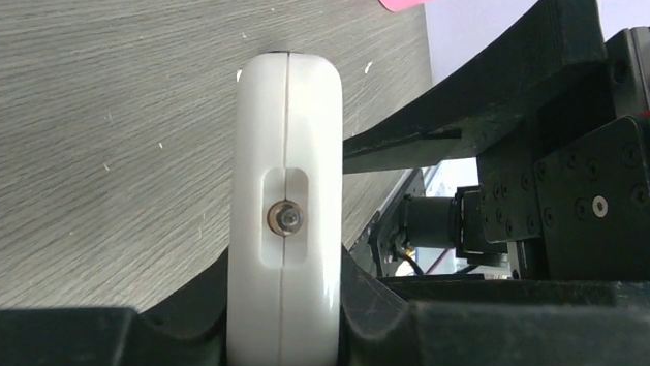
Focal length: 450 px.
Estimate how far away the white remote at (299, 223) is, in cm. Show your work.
Actual size ≈ 1.6 cm
Endpoints: (231, 222), (340, 224)
Size in pixels = sqrt((340 - 231)^2 + (224 - 222)^2) = 109 px
Depth = focal length * actual size / size in pixels = 450 * 1.6 / 109 = 6.6 cm
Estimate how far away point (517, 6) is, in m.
0.664
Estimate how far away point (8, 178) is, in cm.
16.5
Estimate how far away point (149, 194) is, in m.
0.222
